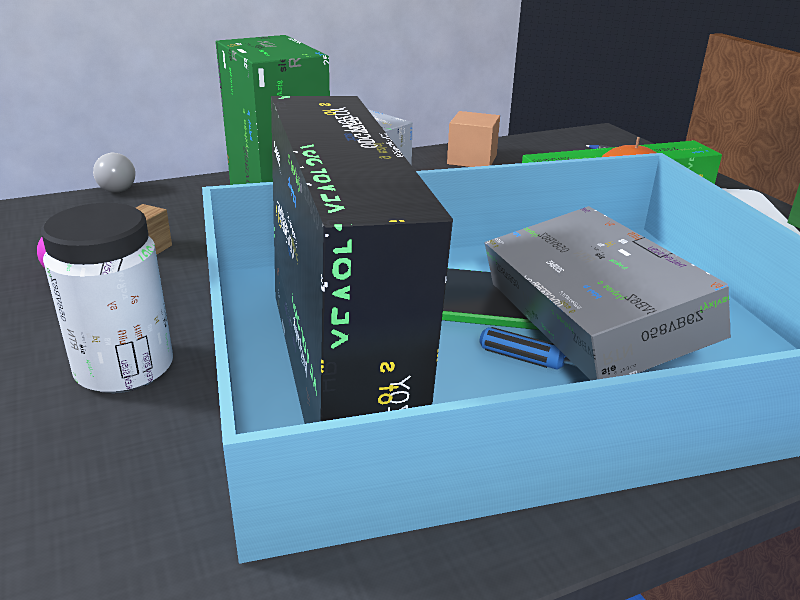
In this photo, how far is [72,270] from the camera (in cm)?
41.4

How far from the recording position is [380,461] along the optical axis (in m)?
0.341

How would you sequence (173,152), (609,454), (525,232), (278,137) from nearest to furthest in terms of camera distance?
(609,454), (278,137), (525,232), (173,152)

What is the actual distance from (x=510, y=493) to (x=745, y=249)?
30.6cm

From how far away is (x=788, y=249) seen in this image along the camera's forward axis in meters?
0.512

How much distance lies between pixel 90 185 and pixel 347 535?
805mm

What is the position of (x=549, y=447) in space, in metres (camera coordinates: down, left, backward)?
(0.074, -0.075, -0.366)

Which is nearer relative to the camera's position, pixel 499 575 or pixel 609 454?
pixel 499 575

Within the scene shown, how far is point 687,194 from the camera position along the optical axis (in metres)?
0.615

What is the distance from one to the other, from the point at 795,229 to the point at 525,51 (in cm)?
300.0

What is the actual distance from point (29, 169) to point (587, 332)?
2.729ft

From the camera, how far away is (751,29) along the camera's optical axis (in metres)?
3.229

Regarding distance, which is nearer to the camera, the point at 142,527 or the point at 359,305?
the point at 359,305

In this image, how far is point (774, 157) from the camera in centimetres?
94.6

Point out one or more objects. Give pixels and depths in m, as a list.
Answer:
- screwdriver [523, 348]: 0.486 m

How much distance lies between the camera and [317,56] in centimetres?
57.7

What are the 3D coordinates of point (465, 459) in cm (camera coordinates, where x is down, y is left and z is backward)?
(7.8, -3.2, -35.5)

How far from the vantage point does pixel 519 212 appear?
639mm
